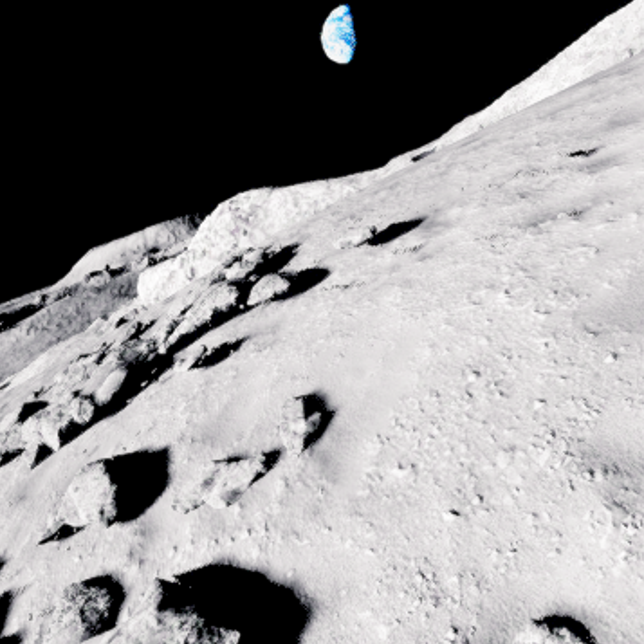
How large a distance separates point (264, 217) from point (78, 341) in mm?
13842

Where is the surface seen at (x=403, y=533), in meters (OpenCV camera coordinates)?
(0.51, 1.35, 3.78)

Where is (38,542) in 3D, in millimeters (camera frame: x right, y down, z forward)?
(-3105, 2397, 6171)

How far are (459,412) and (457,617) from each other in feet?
4.90

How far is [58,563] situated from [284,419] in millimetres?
3076

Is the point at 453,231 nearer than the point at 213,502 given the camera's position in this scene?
No

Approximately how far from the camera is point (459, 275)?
5.93 meters

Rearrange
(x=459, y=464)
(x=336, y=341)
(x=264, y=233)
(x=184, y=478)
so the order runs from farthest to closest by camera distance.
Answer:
(x=264, y=233), (x=336, y=341), (x=184, y=478), (x=459, y=464)

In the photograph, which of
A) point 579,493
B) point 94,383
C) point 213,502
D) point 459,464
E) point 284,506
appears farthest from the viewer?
point 94,383

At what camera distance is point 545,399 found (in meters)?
3.95

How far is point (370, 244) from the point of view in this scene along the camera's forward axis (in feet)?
28.4

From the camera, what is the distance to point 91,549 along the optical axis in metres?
5.85

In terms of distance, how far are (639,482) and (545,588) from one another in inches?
29.8

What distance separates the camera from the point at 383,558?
371cm

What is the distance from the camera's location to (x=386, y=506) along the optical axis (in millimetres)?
4022

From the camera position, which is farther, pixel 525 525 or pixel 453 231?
pixel 453 231

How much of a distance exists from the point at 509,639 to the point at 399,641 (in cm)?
61

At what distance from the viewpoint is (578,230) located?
17.6ft

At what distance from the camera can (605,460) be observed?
338 centimetres

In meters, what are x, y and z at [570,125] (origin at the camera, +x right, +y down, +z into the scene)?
(3.45, -2.75, 8.23)

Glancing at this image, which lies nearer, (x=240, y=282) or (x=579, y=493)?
(x=579, y=493)

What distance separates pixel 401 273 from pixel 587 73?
8.72 metres

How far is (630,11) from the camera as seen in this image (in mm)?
12093
